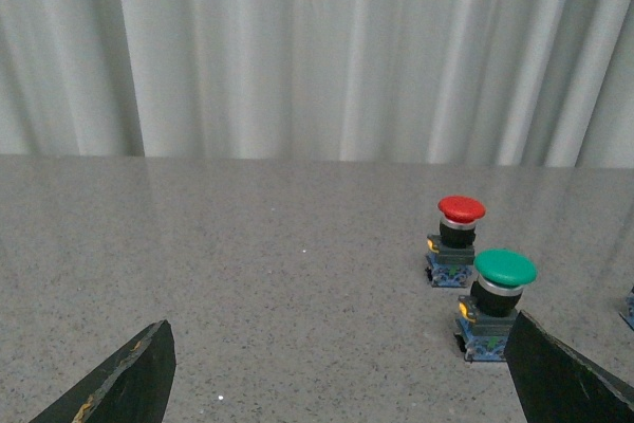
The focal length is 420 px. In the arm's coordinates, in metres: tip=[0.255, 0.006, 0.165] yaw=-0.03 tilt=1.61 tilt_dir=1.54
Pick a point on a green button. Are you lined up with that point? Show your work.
Green button: pixel (495, 314)
Where the gripper would land if lowered vertically: below the picture
Offset right in the picture ≈ 0.127 m
Offset up in the picture ≈ 0.144 m
Picture right, in the arm's axes = (cos(yaw), sin(yaw)) = (cos(-0.03), sin(-0.03)) = (1.000, -0.030)
Picture up, in the arm's axes = (-sin(yaw), cos(yaw)) = (0.030, 1.000)
Move = offset right * picture right + offset up * picture up = 0.127 * (1.000, -0.030) + 0.144 * (0.030, 1.000) = (0.131, 0.140) m
Target = tip + move = (0.255, 0.006) + (0.131, 0.140) = (0.386, 0.146) m
Length of the move = sqrt(0.131^2 + 0.140^2) = 0.192 m
Lined up (within 0.02 m)? 0.192 >= 0.02, so no
